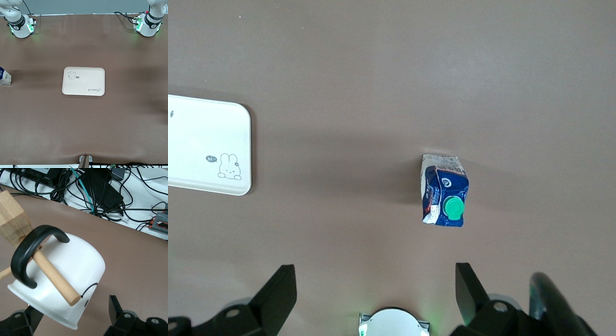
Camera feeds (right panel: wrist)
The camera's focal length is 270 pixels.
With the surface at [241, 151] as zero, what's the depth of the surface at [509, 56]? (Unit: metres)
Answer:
approx. -0.093 m
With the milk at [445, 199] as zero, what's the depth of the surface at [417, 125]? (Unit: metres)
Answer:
approx. 0.172 m
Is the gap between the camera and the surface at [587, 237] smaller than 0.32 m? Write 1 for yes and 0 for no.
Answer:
0
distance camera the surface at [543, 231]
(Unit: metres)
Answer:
approx. 0.623 m
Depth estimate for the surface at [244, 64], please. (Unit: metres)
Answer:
approx. 0.586 m
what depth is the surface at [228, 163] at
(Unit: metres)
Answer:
approx. 0.641 m
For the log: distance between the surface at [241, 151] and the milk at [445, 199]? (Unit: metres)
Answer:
approx. 0.492 m
